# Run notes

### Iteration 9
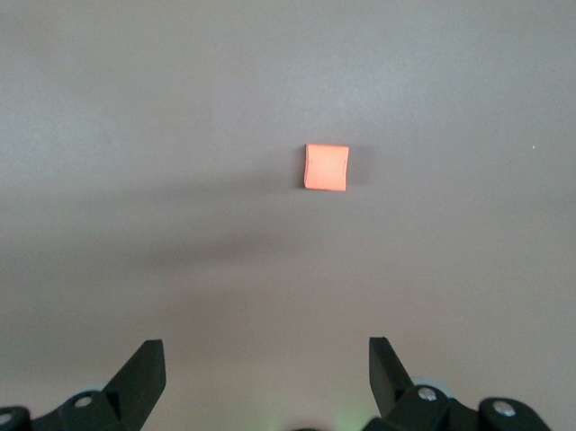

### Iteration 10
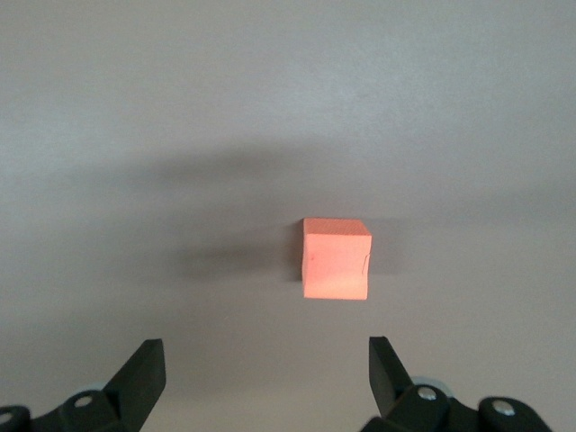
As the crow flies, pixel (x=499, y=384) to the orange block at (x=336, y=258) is 11 inches.
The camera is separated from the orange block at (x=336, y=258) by 13 inches.
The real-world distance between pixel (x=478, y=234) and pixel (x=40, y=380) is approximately 22 inches.
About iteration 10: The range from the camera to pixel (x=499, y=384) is 17 inches.
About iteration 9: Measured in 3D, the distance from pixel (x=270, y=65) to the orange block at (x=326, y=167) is 7 inches.
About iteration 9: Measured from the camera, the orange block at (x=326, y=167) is 20 inches away.
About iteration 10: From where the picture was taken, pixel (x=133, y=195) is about 15 inches away.
